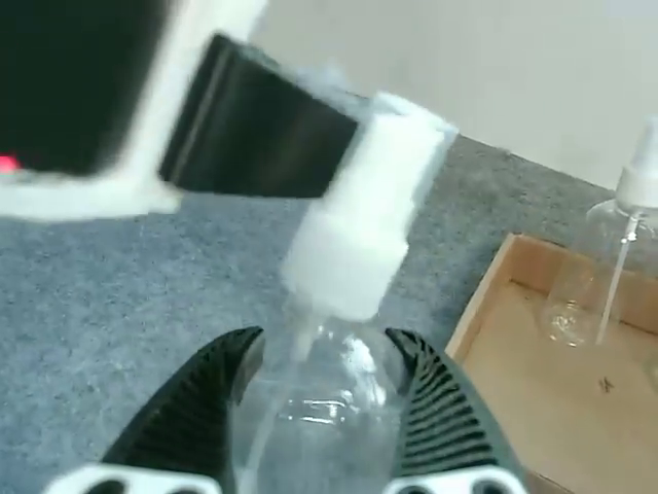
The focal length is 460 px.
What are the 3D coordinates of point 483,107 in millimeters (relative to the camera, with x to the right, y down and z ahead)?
(144, -141, 469)

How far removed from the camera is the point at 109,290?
1.080 ft

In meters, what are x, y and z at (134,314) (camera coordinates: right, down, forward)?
(-0.139, 0.045, 0.313)

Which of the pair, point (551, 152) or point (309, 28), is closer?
point (551, 152)

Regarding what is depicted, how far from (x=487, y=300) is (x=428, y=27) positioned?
31.7 cm

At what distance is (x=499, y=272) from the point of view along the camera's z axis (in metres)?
0.296

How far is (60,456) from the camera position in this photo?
0.241m

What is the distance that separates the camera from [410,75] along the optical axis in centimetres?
51.1

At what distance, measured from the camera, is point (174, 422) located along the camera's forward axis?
0.282 ft

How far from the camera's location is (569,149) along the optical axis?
0.431 m

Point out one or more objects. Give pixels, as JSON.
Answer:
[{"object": "bottle", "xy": [327, 413]}]

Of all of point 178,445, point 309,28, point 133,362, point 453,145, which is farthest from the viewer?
point 309,28

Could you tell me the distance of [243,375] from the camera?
0.350ft

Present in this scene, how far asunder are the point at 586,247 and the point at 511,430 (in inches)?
4.61

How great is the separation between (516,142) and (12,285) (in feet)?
1.475

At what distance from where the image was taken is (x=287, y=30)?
0.607m

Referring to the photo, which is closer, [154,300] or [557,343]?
[557,343]

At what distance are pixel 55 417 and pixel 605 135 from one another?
1.502 ft
